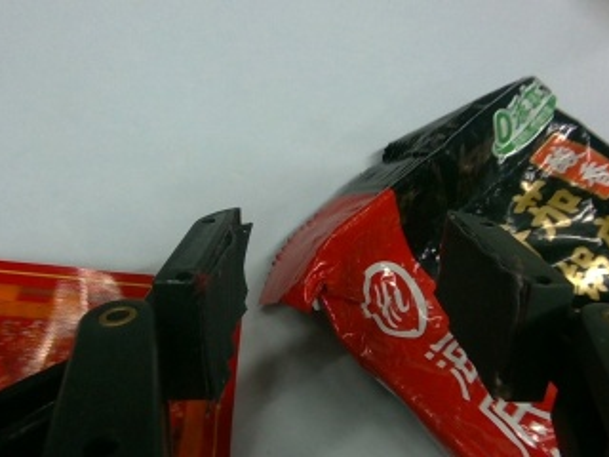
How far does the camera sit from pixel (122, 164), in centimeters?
Looks like 16.6 cm.
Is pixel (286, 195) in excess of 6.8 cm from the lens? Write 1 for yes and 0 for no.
1
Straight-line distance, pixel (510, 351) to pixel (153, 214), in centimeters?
approx 12.9 cm
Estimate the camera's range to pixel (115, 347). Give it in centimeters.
Its depth is about 6.0 cm.
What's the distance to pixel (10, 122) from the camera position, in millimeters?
Maybe 168 mm.
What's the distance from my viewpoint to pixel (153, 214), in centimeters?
Somewhere near 15.7 cm.
